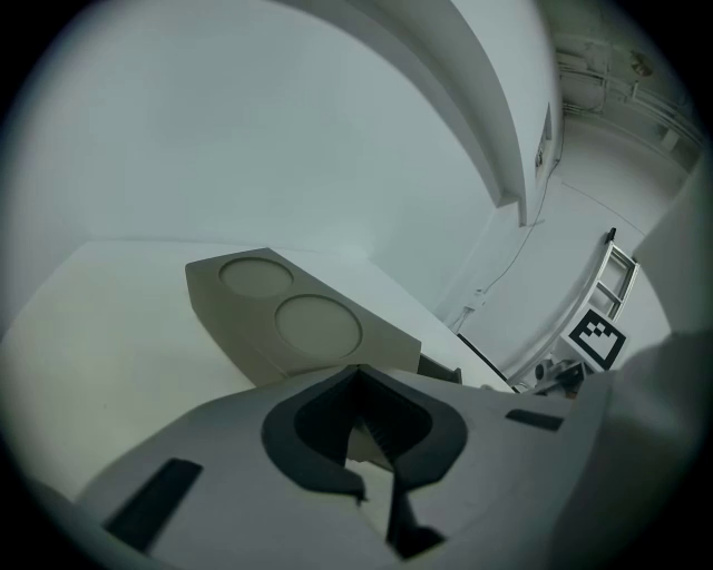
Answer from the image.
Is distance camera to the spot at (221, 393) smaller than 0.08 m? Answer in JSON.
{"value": false}
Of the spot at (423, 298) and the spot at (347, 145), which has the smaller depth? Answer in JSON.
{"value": "spot at (347, 145)"}
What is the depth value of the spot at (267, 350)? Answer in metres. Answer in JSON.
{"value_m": 0.110}
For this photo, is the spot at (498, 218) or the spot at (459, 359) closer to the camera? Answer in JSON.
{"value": "spot at (459, 359)"}
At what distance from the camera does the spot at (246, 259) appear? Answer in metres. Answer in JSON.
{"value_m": 0.162}
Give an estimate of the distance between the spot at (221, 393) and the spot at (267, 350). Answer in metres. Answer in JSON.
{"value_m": 0.084}
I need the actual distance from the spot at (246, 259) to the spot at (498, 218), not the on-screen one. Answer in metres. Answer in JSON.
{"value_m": 1.486}
